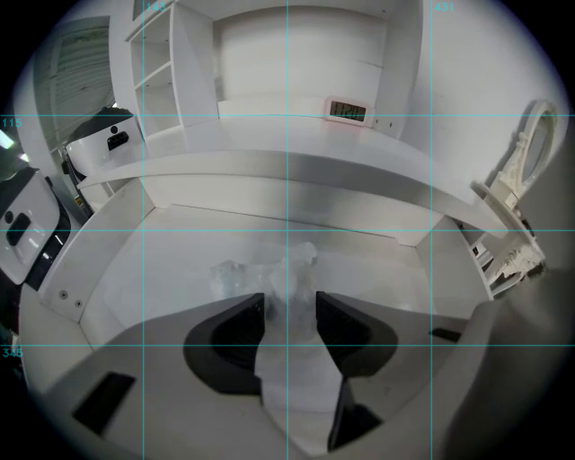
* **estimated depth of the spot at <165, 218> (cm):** 19
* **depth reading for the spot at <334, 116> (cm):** 32
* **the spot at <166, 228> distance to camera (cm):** 18
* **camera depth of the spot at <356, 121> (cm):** 32
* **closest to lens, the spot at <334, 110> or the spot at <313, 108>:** spot at <334, 110>
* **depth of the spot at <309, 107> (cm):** 43
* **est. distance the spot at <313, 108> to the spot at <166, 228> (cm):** 62
